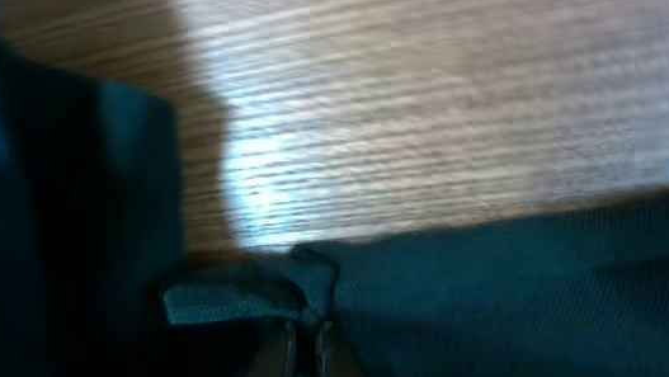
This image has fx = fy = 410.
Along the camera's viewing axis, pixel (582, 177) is 10.1 centimetres out.
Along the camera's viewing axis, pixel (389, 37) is 10.7 centimetres out.
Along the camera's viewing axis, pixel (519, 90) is 10.3 centimetres out.
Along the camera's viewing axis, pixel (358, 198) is 10.8 centimetres out.
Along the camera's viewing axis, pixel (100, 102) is 8.9 centimetres out.
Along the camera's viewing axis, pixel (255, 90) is 11.2 centimetres out.
